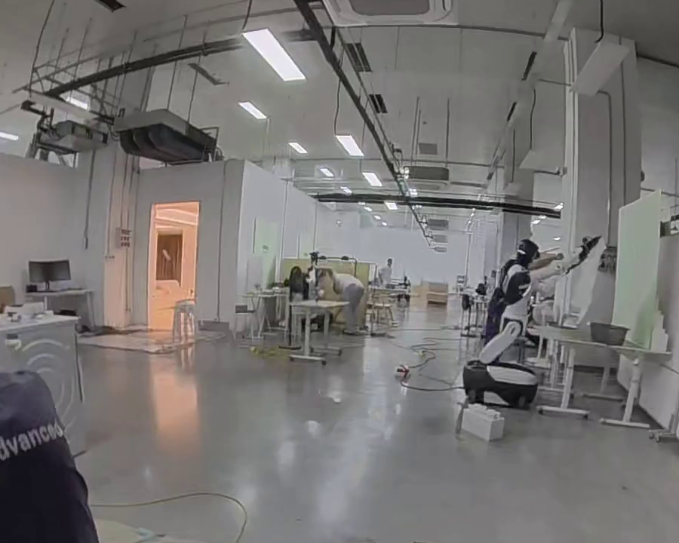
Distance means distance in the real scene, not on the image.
point column 342, row 243–point column 302, row 405 distance: 4.0 m.
camera-nearest of point column 20, row 483 and point column 342, row 243: Point column 20, row 483.
range delta point column 601, row 297 minus point column 118, row 441: 2.1 m.
